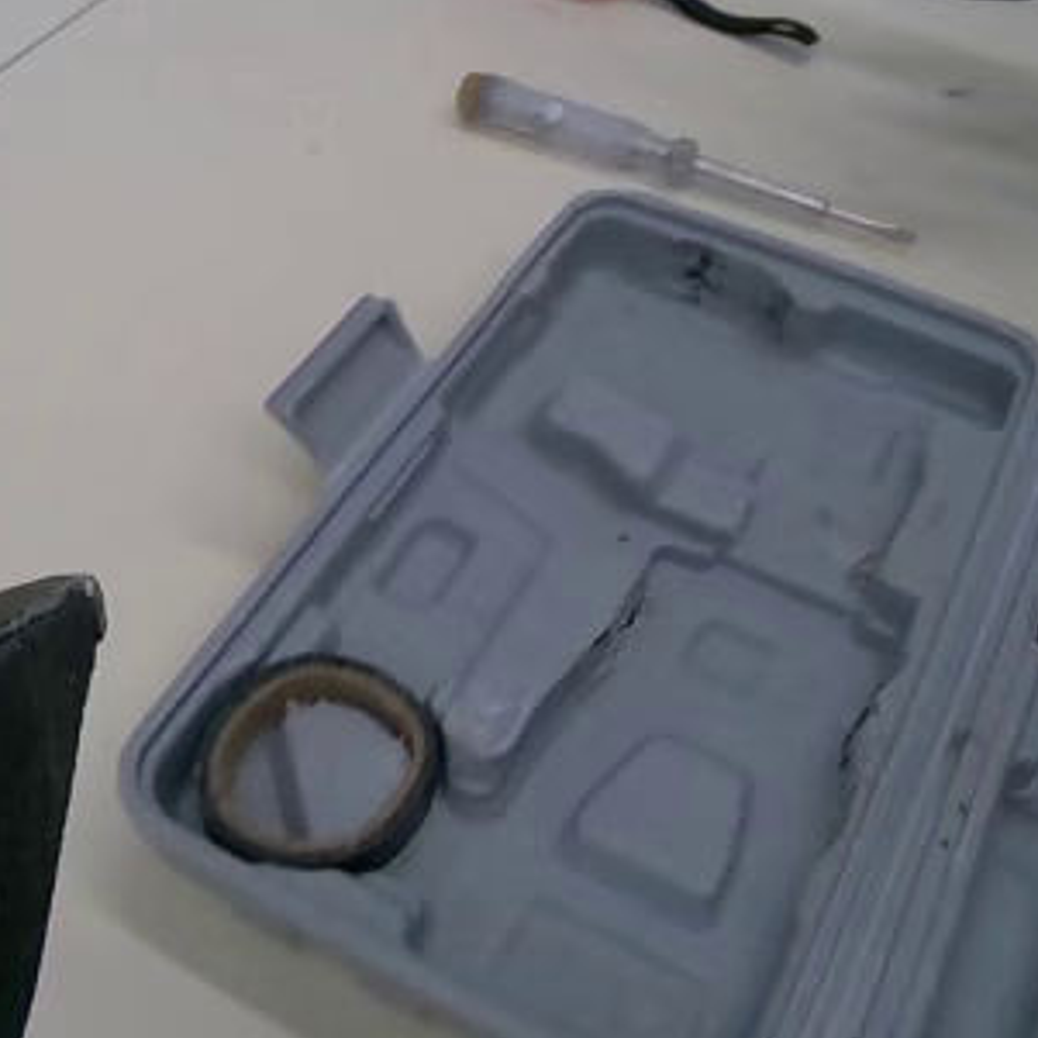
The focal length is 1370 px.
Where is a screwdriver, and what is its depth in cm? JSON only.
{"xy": [494, 105], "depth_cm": 38.2}
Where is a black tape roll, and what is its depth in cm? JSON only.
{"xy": [256, 701], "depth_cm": 24.4}
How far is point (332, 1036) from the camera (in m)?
0.217
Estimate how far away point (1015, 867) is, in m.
0.226
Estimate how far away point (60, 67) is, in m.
0.397
